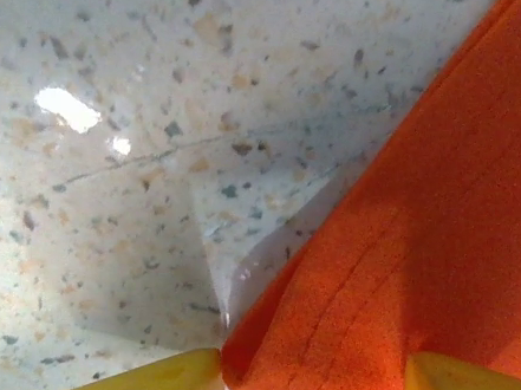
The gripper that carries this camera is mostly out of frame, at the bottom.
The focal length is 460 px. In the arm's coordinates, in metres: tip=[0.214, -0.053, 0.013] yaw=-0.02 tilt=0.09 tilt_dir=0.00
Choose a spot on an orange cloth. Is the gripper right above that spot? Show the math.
Orange cloth: pixel (509, 236)
Where the gripper would land: (312, 375)
Offset right in the image ~ 0.037 m
Offset up in the image ~ 0.030 m
Image right, in the arm's axes = (cos(yaw), sin(yaw)) = (cos(-0.02), sin(-0.02)) = (1.000, -0.020)
Image up, in the arm's axes = (-sin(yaw), cos(yaw)) = (0.020, 1.000)
Move = offset right * image right + offset up * image up = 0.037 * (1.000, -0.020) + 0.030 * (0.020, 1.000) = (0.038, 0.029) m
Target = tip + move = (0.214, -0.053) + (0.038, 0.029) = (0.252, -0.024) m
Length of the move = sqrt(0.038**2 + 0.029**2) = 0.048 m
Lined up (within 0.02 m)? 0.048 >= 0.02, so no
